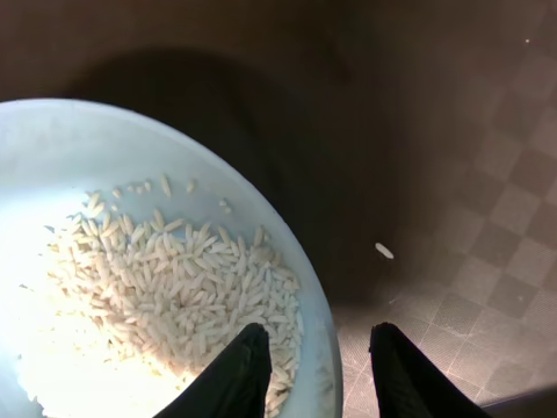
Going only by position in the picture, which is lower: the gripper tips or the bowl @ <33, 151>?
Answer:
The gripper tips.
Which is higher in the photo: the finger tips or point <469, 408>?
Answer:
The finger tips.
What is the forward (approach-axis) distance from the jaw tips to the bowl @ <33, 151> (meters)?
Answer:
0.019 m.
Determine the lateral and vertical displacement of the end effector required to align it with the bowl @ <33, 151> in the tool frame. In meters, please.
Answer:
Left 0.070 m and up 0.044 m.
